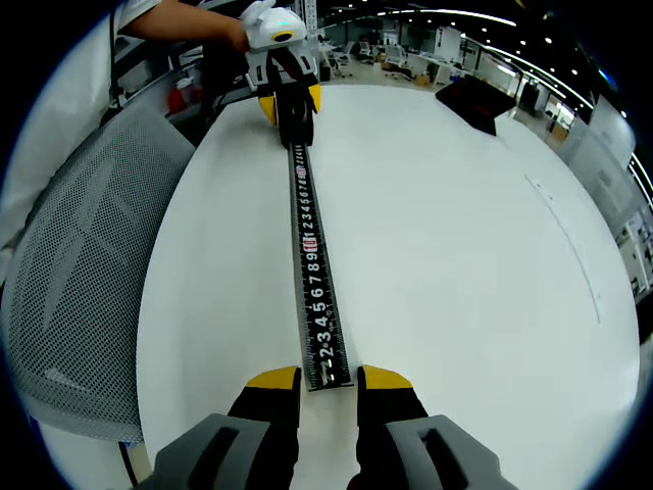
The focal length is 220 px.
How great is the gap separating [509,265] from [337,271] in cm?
18.2

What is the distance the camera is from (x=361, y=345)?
0.465ft

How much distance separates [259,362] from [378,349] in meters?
0.08

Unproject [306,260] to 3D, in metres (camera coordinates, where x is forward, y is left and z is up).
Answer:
(0.163, 0.017, -0.001)

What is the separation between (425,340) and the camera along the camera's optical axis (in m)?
0.14

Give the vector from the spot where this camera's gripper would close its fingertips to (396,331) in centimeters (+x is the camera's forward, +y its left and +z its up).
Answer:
(2.0, -4.4, 1.0)

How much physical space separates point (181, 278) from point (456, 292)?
24.7 centimetres

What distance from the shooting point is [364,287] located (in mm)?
163

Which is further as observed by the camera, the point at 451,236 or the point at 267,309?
the point at 451,236

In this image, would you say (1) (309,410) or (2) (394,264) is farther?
(2) (394,264)

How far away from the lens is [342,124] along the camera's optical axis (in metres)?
0.30

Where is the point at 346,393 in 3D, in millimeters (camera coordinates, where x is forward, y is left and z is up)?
(123, -11, -89)

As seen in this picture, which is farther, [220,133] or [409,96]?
[409,96]

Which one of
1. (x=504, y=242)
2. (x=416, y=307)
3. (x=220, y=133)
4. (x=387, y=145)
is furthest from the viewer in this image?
(x=220, y=133)

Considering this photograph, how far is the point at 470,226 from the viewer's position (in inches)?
7.57

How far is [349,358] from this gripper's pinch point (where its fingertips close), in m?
0.02

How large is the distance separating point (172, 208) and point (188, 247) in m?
0.08

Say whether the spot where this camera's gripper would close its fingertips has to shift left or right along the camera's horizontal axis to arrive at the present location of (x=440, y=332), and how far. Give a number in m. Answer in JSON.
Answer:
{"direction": "right", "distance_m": 0.080}

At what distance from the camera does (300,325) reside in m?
0.15

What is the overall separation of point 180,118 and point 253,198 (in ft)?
3.73

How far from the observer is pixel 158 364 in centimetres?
12.7

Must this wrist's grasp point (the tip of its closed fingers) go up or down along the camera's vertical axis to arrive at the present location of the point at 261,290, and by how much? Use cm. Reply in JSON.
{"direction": "up", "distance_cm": 3.7}

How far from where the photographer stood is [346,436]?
0.11m

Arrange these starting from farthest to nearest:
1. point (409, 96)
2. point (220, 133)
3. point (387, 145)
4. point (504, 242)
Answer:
1. point (409, 96)
2. point (220, 133)
3. point (387, 145)
4. point (504, 242)

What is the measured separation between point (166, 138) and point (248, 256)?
0.985 ft

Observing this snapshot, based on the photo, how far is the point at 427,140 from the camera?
0.911 feet

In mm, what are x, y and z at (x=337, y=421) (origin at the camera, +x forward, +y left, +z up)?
(114, -5, -107)
